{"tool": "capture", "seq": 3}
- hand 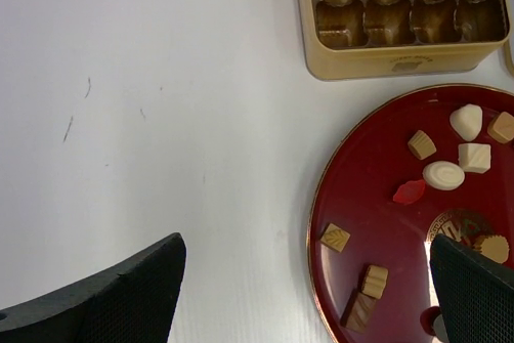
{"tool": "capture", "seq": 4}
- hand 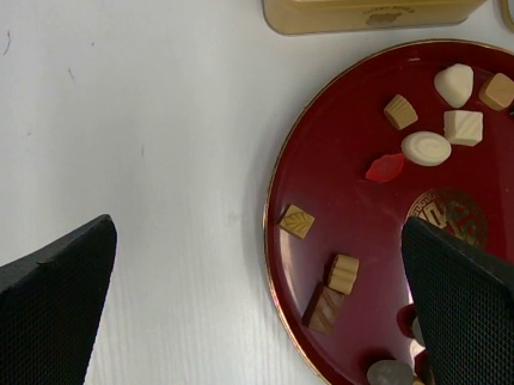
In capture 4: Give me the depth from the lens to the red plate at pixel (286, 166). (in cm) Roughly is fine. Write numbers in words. Thirty-six centimetres
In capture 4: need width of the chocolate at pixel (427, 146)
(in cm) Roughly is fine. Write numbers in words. Three centimetres
